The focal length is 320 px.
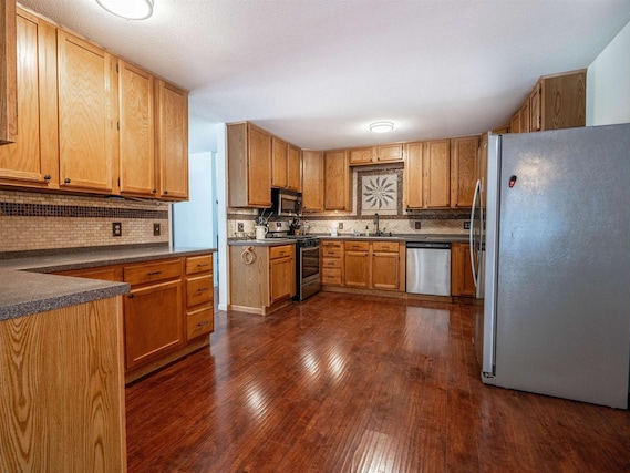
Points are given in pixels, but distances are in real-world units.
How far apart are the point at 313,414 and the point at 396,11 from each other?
2.45 metres

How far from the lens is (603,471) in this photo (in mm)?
1466

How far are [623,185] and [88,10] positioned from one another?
3.35m

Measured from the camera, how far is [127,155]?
240 centimetres

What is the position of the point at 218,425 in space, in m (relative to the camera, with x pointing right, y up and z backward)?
(-0.53, -1.03, -1.71)

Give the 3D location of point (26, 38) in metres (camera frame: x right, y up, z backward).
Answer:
(-1.69, 1.16, -1.78)

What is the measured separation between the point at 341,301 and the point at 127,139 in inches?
130

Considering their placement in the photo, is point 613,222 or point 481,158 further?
point 481,158

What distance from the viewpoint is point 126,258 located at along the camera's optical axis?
2033mm

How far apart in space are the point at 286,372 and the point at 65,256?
5.71 feet

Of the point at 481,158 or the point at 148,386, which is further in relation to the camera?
the point at 481,158

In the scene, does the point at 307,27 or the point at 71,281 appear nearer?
the point at 71,281

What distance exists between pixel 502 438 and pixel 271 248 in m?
2.81

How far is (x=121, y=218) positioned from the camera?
2.64 metres

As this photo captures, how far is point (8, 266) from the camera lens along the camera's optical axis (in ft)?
5.25

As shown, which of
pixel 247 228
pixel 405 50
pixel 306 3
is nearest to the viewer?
pixel 306 3

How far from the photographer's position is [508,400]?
205cm

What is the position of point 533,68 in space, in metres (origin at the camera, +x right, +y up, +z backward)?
(1.80, 1.40, -2.71)

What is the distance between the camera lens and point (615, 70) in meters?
2.31

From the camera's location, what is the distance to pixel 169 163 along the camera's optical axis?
278 cm

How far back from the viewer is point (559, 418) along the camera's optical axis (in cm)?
187

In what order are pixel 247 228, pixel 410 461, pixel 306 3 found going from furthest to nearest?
pixel 247 228 > pixel 306 3 > pixel 410 461

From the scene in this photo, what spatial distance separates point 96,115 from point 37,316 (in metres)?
1.89
